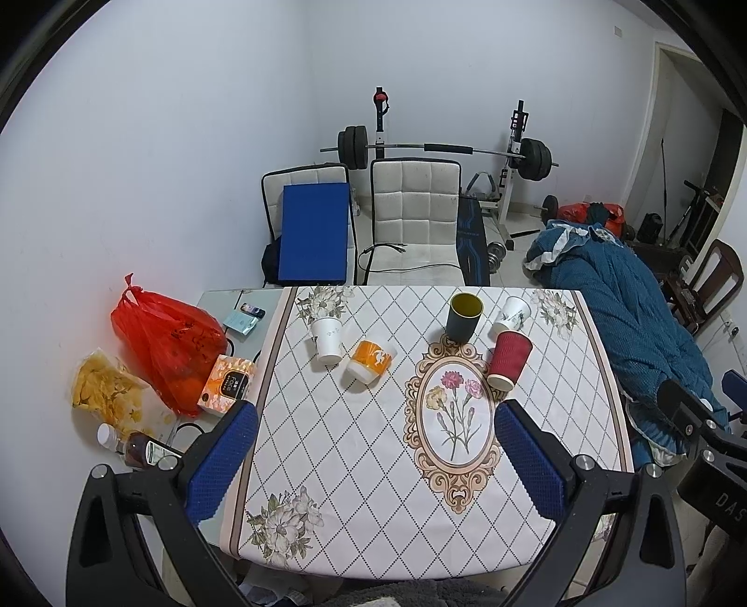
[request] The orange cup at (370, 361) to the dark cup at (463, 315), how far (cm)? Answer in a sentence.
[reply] The direct distance between the orange cup at (370, 361) and the dark cup at (463, 315) works out to 23 cm.
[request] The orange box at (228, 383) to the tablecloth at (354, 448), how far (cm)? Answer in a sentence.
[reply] The direct distance between the orange box at (228, 383) and the tablecloth at (354, 448) works out to 29 cm.
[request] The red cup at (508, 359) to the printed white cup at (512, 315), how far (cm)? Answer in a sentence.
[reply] The direct distance between the red cup at (508, 359) and the printed white cup at (512, 315) works out to 12 cm.
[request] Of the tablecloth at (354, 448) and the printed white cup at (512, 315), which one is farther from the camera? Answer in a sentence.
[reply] Out of the printed white cup at (512, 315) and the tablecloth at (354, 448), the one further from the camera is the printed white cup.
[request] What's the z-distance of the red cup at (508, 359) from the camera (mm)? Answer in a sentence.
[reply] From the lens, the red cup at (508, 359) is about 524 mm away.
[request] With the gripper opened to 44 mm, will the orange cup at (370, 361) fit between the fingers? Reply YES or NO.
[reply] NO.
